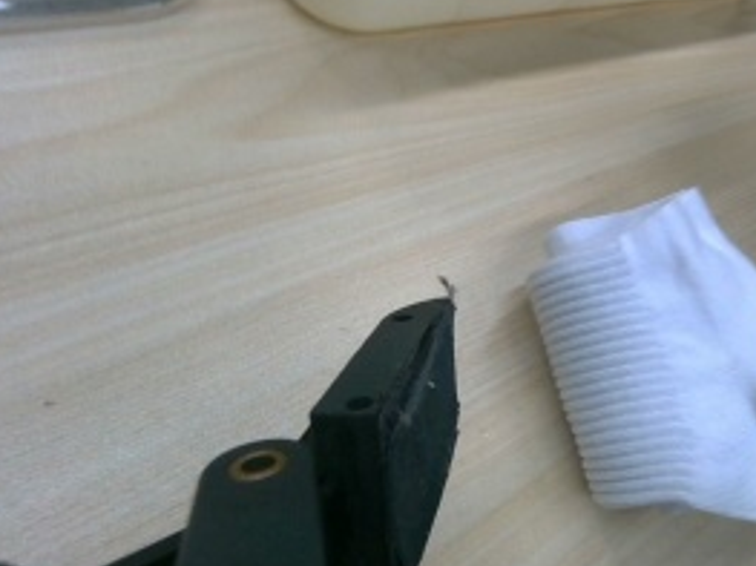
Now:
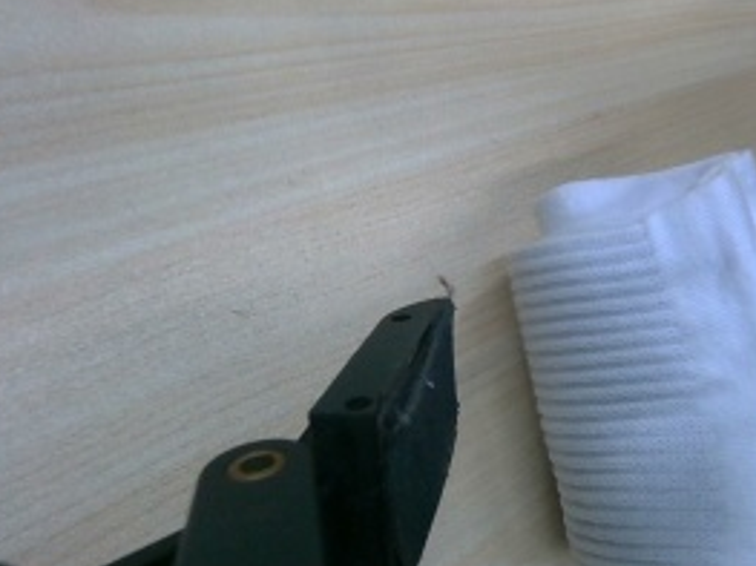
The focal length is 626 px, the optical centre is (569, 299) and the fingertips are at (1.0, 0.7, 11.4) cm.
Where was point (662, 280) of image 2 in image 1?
[633, 278]
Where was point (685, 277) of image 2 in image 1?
[650, 275]
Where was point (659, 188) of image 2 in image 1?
[631, 219]
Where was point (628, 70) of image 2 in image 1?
[612, 141]
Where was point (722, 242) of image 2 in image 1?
[674, 249]
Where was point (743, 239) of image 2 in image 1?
[688, 245]
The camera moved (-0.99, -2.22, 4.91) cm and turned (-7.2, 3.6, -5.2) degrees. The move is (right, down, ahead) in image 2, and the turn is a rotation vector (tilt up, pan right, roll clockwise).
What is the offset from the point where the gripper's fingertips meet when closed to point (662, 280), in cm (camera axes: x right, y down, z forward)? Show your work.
In image 1: (633, 278)
Lens distortion: small
With the camera's turn undone = (633, 278) rotated by (7.2, -3.6, 5.2) degrees = (599, 203)
Disparity in y = 203 − 280 = -77 px
Pixels from centre = 203 − 299 = -96 px
Depth = (focal length × move down − pixels from centre × move ahead) ÷ disparity = (626 × (-2.22) − (-96) × 4.91) ÷ (-77) = (-1389.72 − (-471.36)) ÷ (-77) = -918.36 ÷ (-77) = 11.9 cm
Right of the camera = (x − centre x) × depth ÷ focal length = (662 − 569) × 11.9 ÷ 626 = 1.8 cm
Down from the camera = (y − centre y) × depth ÷ focal length = (280 − 299) × 11.9 ÷ 626 = -0.4 cm
Offset = (right, down, depth) − fingertips = (1.8, -0.4, 11.9) − (1.0, 0.7, 11.4) = (0.8, -1.1, 0.5) cm
Is that point where the fingertips would close? maybe
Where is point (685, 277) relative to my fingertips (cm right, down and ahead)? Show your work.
In image 1: (650, 275)
Lens distortion: small
With the camera's turn undone = (650, 275) rotated by (7.2, -3.6, 5.2) degrees = (616, 202)
Disparity in y = 202 − 277 = -75 px
Pixels from centre = 202 − 299 = -97 px
Depth = (focal length × move down − pixels from centre × move ahead) ÷ disparity = (626 × (-2.22) − (-97) × 4.91) ÷ (-75) = (-1389.72 − (-476.27)) ÷ (-75) = -913.45 ÷ (-75) = 12.2 cm
Right of the camera = (x − centre x) × depth ÷ focal length = (685 − 569) × 12.2 ÷ 626 = 2.3 cm
Down from the camera = (y − centre y) × depth ÷ focal length = (277 − 299) × 12.2 ÷ 626 = -0.4 cm
Offset = (right, down, depth) − fingertips = (2.3, -0.4, 12.2) − (1.0, 0.7, 11.4) = (1.3, -1.1, 0.8) cm
Is that point where the fingertips would close? maybe
